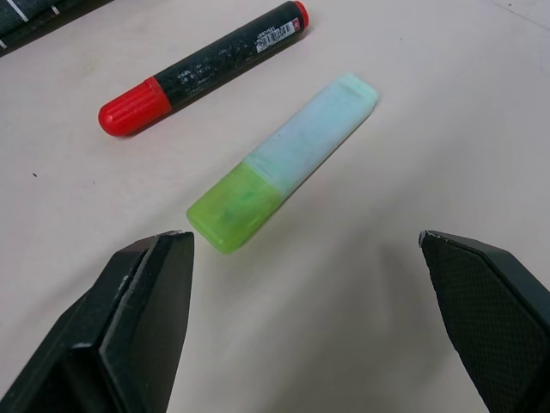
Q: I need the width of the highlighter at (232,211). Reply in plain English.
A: Something like 2.3 cm.
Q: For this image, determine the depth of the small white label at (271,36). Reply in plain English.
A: Depth: 17.4 cm.
